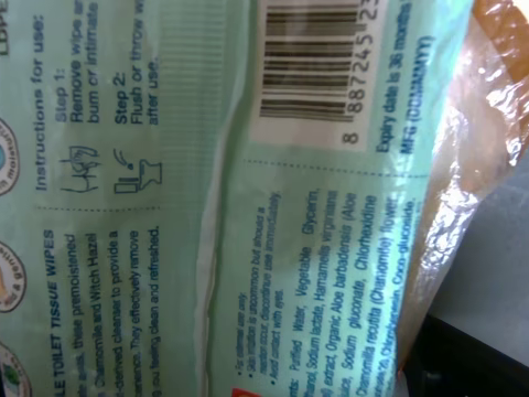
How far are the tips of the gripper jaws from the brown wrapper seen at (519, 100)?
8.1 cm

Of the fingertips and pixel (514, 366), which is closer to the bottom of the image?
pixel (514, 366)

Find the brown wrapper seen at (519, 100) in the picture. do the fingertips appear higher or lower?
lower

